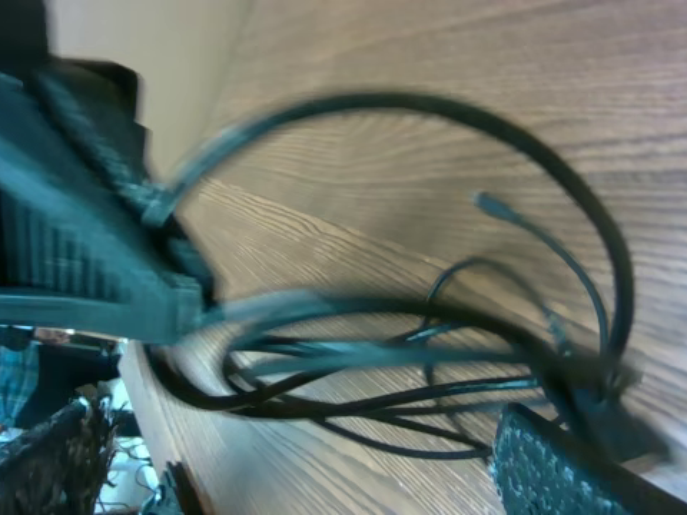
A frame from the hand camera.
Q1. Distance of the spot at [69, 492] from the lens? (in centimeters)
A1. Approximately 7.3 centimeters

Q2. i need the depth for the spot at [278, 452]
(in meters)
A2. Approximately 0.452 meters

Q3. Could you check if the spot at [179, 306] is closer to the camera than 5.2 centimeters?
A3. No

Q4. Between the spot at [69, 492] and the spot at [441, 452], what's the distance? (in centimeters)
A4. Approximately 28.9 centimeters

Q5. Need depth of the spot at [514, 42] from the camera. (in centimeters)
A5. Approximately 37.7 centimeters

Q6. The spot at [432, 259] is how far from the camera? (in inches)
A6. Approximately 14.8 inches

